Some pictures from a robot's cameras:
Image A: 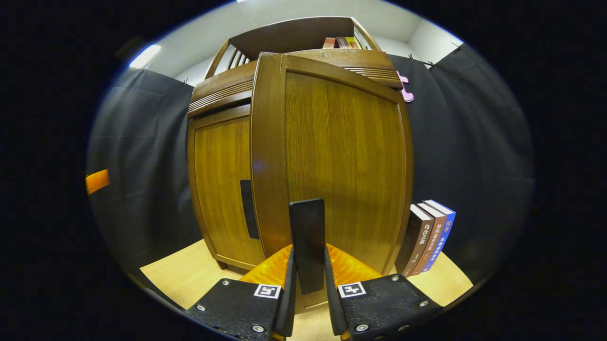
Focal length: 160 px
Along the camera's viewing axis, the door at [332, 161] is 169 mm out.
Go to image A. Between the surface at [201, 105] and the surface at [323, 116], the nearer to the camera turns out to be the surface at [323, 116].
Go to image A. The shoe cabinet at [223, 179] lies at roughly 359 mm from the camera.
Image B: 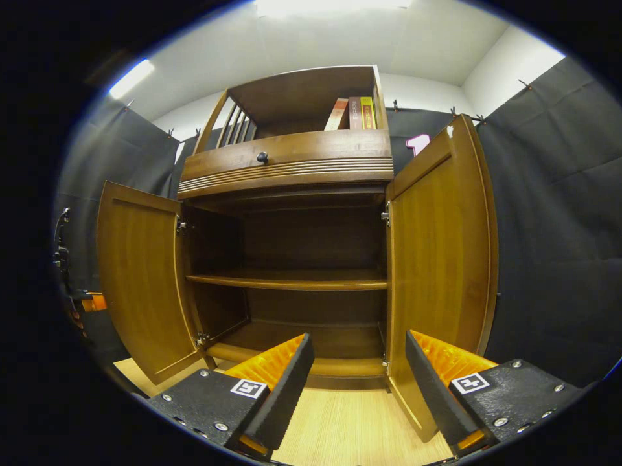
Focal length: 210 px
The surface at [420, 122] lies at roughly 884 mm from the camera.
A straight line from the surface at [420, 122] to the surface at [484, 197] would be 1134 mm long.
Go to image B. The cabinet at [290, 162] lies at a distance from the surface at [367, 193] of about 172 mm.
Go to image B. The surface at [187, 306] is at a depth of 466 mm.
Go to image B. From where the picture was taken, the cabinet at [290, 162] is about 399 mm away.
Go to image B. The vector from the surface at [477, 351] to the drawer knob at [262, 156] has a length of 469 mm.
